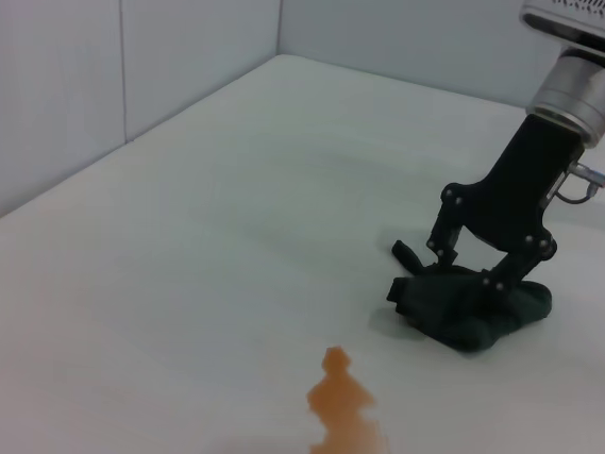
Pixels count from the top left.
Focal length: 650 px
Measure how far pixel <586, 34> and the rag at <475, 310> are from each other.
20.2 cm

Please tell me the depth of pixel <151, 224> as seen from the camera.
55.6 cm

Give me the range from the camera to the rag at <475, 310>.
48.2 cm

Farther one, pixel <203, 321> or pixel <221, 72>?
Pixel <221, 72>

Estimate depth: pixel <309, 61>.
98.0 cm

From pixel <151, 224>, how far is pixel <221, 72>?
34.0 cm

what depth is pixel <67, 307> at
45.6 cm

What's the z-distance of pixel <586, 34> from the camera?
41.5 cm

